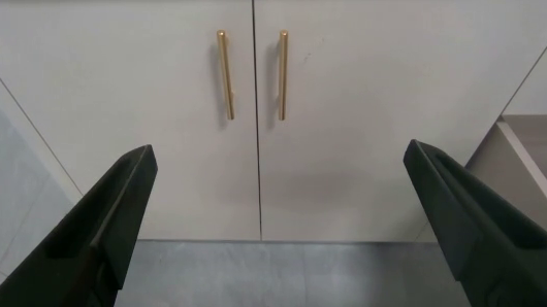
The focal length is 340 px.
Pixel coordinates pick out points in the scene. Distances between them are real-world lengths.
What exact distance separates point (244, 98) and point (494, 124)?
1.439 feet

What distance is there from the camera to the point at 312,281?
909 mm

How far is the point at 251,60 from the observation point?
481mm

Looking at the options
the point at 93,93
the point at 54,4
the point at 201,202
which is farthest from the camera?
the point at 201,202

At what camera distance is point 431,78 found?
0.51 metres

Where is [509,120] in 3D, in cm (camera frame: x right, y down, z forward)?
(39.3, -5.6, 58.3)

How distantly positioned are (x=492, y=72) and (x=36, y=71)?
67.2cm

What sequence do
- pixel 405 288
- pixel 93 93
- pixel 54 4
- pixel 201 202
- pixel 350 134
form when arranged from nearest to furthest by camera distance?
1. pixel 54 4
2. pixel 93 93
3. pixel 350 134
4. pixel 201 202
5. pixel 405 288

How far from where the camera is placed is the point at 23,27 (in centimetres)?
43.6

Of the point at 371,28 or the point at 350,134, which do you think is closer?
the point at 371,28

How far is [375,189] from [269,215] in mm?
244

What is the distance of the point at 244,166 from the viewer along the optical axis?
653 millimetres

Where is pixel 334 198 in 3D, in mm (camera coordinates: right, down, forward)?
(130, 98, 737)

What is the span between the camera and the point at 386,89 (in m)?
0.53

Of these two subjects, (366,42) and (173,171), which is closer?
(366,42)

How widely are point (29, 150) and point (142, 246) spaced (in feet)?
1.49

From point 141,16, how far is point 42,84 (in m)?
0.21

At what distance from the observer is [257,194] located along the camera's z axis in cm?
72.2

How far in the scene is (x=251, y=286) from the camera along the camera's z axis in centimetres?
89.4

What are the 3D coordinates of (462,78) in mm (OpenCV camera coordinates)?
(279, -110, 516)

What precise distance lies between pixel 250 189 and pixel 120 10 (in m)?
0.41

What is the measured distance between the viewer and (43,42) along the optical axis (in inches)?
17.79

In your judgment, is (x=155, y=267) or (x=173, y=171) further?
(x=155, y=267)
